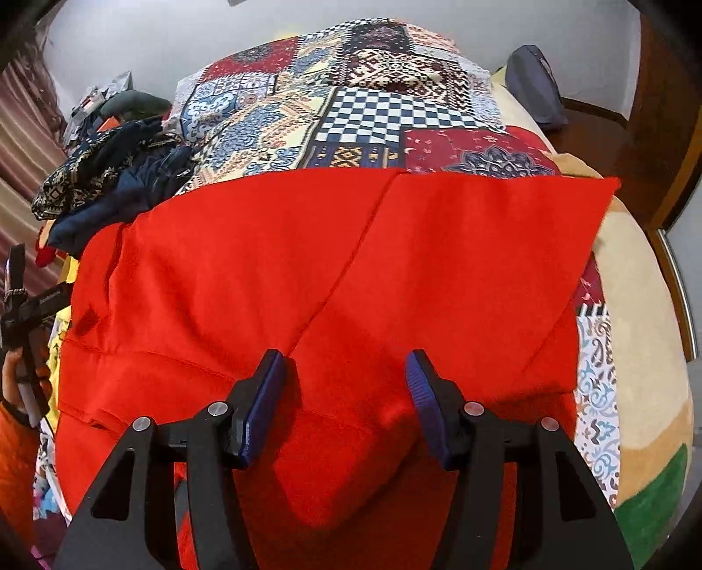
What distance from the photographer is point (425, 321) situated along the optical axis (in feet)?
0.385

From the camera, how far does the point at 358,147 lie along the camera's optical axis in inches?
9.29

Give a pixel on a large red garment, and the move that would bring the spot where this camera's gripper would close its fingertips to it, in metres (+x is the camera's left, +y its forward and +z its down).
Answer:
[351, 272], offset (-0.003, 0.005, -0.045)

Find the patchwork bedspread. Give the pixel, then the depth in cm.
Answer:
(364, 110), 27.6 cm

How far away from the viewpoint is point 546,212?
118 millimetres

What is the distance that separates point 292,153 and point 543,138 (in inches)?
15.24

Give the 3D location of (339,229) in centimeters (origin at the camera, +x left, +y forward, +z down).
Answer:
(0.1, 14.5, -3.3)

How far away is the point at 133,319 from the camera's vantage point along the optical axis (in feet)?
0.488

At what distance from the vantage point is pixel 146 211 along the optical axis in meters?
0.292

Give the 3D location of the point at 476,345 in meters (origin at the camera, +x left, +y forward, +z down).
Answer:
(-0.059, 0.108, 0.025)

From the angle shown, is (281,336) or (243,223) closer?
(281,336)

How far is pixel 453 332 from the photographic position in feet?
0.370

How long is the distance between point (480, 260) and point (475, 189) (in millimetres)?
46

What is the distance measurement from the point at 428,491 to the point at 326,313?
9.3cm

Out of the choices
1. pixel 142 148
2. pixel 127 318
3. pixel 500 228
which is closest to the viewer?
pixel 500 228

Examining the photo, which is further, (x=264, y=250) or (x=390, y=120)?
(x=390, y=120)

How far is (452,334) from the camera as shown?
0.368 ft

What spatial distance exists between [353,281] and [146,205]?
33.9cm

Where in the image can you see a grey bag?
[535,88]

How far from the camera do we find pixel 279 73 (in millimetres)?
468
